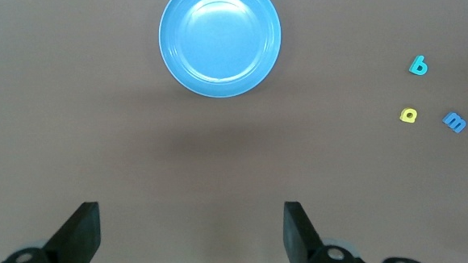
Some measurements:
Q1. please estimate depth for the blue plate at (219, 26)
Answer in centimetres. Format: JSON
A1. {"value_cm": 52.0}

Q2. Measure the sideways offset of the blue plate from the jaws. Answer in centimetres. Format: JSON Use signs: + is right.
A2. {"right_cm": 2.2}

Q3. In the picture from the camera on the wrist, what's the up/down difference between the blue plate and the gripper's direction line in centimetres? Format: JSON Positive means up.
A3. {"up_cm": 13.7}

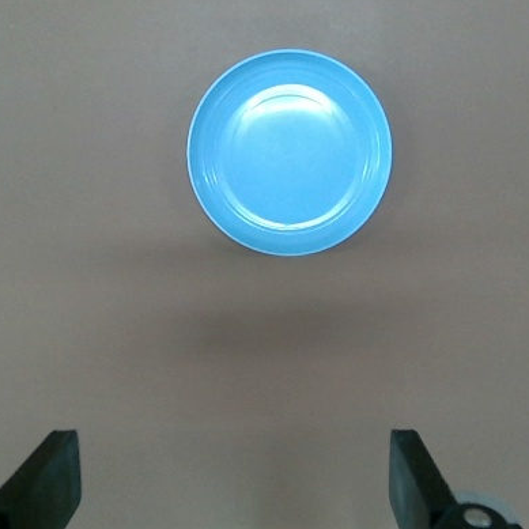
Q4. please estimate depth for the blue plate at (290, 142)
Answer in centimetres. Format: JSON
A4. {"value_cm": 52.4}

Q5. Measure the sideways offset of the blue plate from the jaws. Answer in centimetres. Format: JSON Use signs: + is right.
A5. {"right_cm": 3.0}

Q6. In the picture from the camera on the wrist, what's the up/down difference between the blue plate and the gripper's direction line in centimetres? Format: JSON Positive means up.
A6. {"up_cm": 13.0}

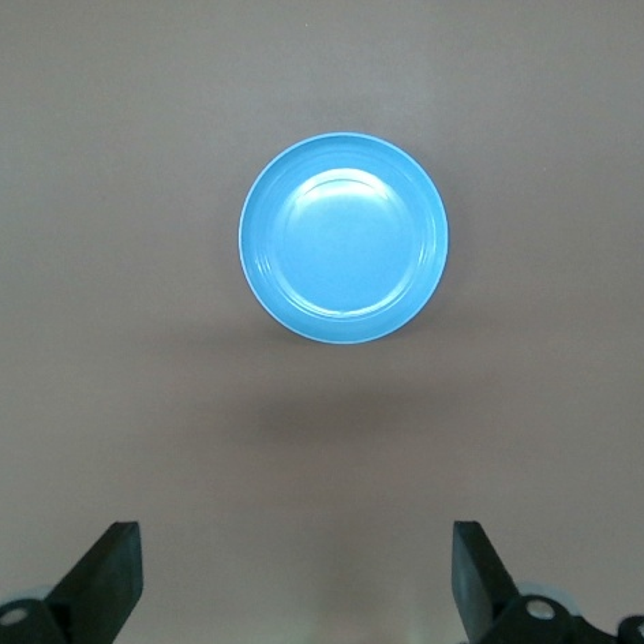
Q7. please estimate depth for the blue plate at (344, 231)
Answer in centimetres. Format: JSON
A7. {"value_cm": 51.5}

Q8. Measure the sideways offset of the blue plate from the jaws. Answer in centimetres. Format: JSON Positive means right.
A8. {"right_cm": 2.2}

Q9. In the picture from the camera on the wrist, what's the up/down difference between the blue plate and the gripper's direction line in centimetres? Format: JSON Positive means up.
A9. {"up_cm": 13.0}

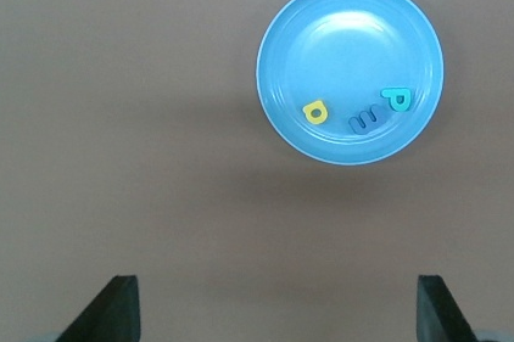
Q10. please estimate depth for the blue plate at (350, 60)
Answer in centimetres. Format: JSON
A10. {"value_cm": 51.5}

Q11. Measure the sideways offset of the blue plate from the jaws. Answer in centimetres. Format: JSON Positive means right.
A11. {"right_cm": 5.4}

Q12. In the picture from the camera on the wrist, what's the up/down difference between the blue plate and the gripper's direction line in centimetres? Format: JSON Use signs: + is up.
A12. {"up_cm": 8.3}

